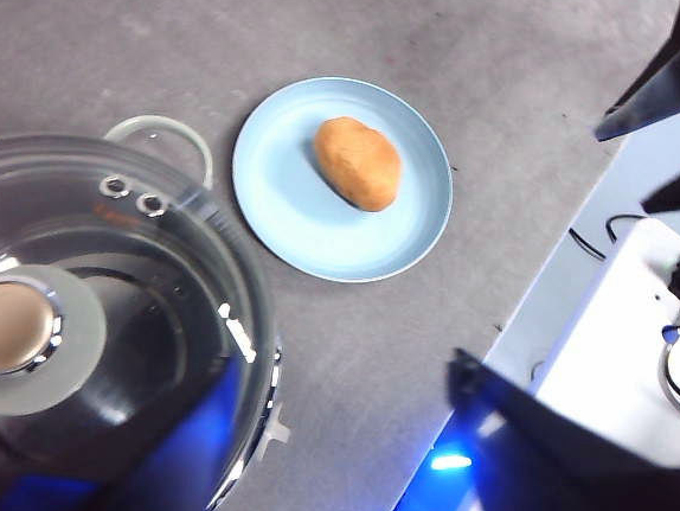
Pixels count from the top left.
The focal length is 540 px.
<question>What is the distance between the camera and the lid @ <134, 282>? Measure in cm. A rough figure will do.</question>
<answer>About 39cm.</answer>
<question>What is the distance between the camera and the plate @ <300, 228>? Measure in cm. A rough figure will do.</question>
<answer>About 48cm.</answer>
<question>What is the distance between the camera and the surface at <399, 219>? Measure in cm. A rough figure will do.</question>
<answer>About 50cm.</answer>
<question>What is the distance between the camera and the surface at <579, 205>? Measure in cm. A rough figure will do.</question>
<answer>About 55cm.</answer>
